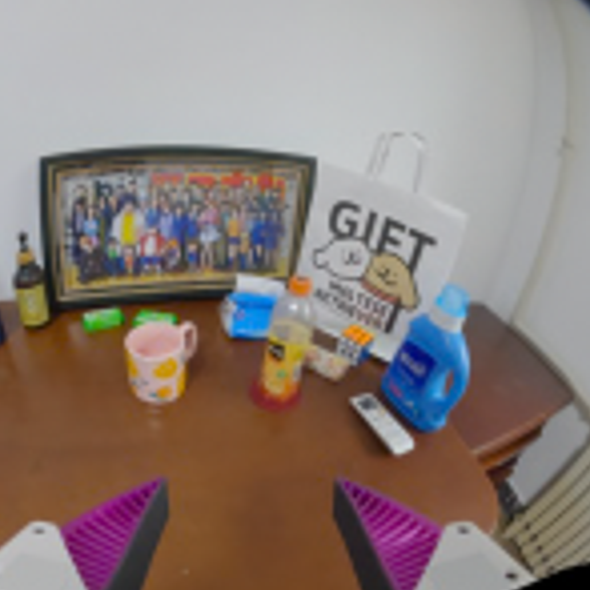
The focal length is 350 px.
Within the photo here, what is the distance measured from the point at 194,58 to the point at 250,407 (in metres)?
0.73

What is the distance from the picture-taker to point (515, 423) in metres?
0.76

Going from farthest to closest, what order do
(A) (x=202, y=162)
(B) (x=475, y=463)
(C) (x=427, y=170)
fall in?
(C) (x=427, y=170) → (A) (x=202, y=162) → (B) (x=475, y=463)

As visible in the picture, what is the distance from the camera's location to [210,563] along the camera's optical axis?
29.8cm

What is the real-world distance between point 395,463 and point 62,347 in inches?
25.36

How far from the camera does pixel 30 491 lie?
302 millimetres

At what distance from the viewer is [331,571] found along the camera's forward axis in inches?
12.40

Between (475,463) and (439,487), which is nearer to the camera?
(439,487)

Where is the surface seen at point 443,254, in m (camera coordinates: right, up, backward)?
(0.273, 0.081, -0.604)

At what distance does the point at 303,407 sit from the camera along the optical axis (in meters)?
0.56

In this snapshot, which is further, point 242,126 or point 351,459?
point 242,126

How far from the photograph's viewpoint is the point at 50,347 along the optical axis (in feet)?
1.84

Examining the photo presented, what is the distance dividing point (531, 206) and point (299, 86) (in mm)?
1128

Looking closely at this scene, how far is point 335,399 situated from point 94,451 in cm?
40.8

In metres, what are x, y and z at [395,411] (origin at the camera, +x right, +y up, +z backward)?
(0.191, -0.208, -0.608)

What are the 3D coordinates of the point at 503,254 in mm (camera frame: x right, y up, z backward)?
(945, 218, -1372)

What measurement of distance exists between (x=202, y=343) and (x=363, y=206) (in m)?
0.41

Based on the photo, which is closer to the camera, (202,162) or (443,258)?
(443,258)

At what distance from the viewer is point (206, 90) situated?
2.192ft

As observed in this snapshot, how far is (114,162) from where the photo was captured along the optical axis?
0.62 meters

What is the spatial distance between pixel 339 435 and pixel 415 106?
910 mm

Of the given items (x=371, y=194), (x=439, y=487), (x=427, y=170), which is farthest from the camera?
(x=427, y=170)

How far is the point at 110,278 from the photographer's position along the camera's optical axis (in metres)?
0.70
